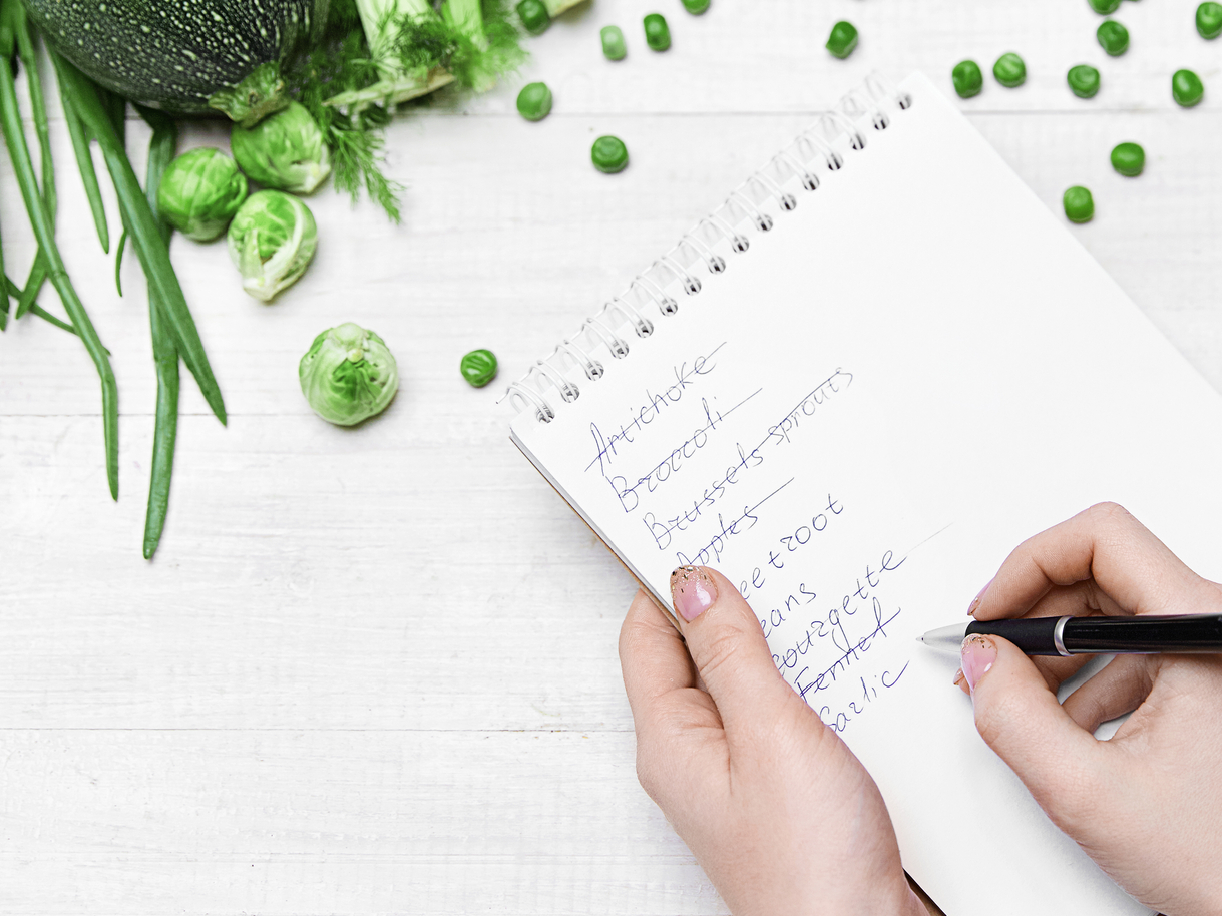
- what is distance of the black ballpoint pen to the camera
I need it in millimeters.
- 416 mm
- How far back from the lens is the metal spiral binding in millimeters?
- 524 mm
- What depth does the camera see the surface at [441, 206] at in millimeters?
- 565 mm
